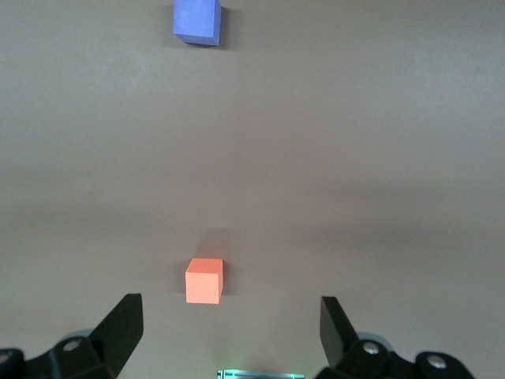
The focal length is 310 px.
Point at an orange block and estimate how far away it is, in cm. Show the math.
Pixel: (203, 272)
Edges: (204, 258), (204, 302)
Span in pixels = 302 − 258 = 44 px
Physical span ≈ 8.2 cm
Depth = focal length × physical span ÷ span in pixels = 310 × 8.2 ÷ 44 = 57.8 cm
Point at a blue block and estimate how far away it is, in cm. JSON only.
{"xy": [197, 17], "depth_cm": 43.7}
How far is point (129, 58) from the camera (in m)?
0.513
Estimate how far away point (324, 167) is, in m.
0.553
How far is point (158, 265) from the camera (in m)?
0.614
